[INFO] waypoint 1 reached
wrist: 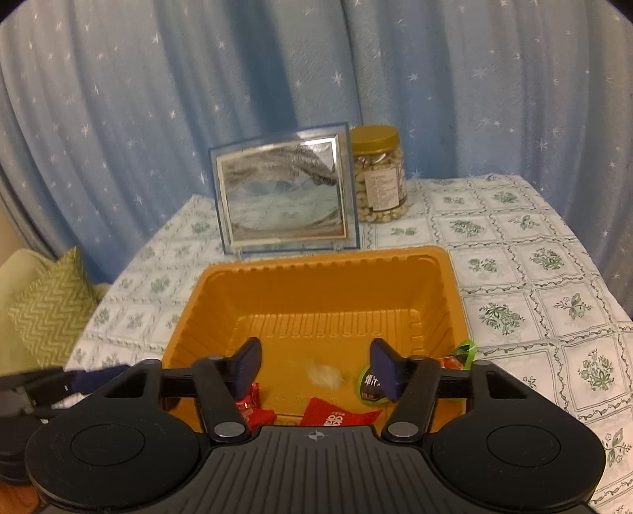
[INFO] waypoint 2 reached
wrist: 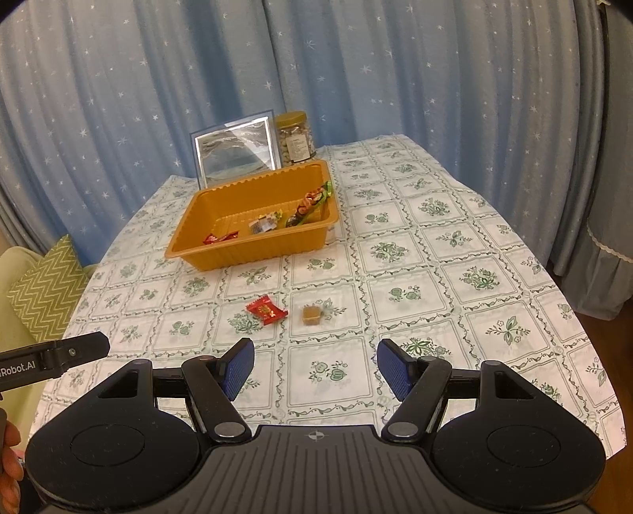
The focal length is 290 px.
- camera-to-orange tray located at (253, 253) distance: 441 millimetres
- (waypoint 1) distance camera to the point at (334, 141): 360 millimetres
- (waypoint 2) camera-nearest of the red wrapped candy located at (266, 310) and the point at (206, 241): The red wrapped candy located at (266, 310)
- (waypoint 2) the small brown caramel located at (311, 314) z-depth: 343 millimetres
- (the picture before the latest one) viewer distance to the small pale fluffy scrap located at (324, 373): 278 millimetres
